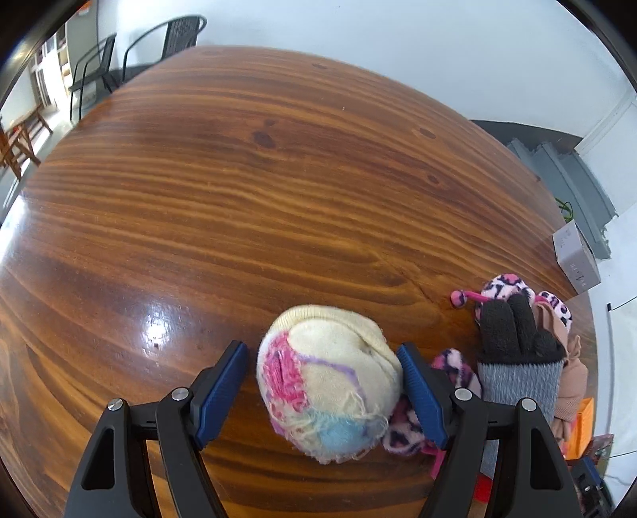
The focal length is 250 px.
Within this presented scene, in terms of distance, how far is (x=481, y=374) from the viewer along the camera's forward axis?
0.335 ft

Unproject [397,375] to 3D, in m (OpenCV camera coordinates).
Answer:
(0.034, 0.043, 0.101)

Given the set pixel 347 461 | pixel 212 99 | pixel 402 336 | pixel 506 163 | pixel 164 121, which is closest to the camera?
pixel 347 461

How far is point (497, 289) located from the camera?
0.145 metres

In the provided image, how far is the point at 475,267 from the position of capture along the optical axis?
0.190m

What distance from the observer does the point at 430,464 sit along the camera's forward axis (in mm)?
115

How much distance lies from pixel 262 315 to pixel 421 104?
43.1cm

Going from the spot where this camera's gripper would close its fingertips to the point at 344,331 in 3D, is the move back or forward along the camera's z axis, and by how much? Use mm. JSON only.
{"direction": "back", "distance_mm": 30}

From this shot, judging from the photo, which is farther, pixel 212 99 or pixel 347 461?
pixel 212 99

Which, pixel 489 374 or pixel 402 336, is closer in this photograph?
pixel 489 374

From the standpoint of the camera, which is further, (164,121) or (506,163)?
(506,163)

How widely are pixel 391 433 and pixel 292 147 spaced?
219 millimetres

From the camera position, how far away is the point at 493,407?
6.6 centimetres

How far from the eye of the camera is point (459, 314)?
0.165m

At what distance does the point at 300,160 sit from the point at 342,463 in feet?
0.712

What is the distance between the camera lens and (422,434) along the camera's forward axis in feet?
0.307

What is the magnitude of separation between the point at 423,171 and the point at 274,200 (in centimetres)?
16.5

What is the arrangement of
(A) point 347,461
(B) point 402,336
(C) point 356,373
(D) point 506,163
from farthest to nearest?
(D) point 506,163 > (B) point 402,336 > (A) point 347,461 > (C) point 356,373

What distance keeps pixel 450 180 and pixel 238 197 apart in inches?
8.89

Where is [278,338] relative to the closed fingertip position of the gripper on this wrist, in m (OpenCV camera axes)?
(-0.018, -0.011, -0.034)

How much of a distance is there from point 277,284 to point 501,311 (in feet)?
0.404

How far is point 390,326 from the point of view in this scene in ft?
0.484

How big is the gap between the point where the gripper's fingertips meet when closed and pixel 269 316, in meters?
0.033

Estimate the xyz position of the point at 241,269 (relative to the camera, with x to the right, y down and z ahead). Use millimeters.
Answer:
(-47, -7, 139)

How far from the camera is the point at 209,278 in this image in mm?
132

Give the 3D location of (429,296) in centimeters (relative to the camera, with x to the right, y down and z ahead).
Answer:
(7.6, 1.2, 16.4)

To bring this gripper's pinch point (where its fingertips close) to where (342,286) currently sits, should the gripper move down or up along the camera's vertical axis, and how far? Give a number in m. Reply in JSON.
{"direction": "up", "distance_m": 0.031}
